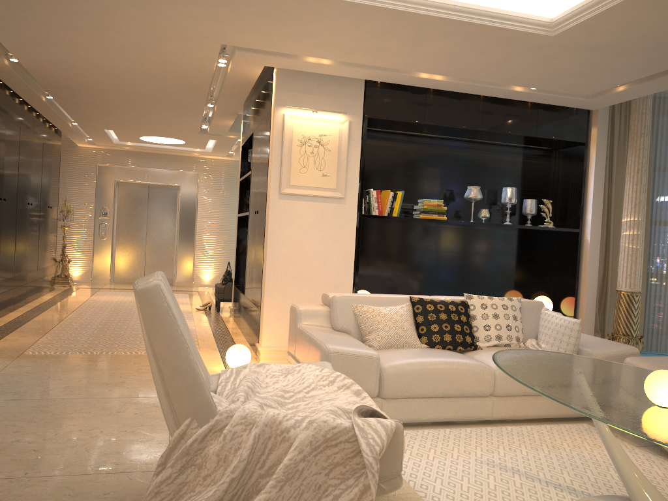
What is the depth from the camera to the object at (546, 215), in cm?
613.6
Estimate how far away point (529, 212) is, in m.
6.288
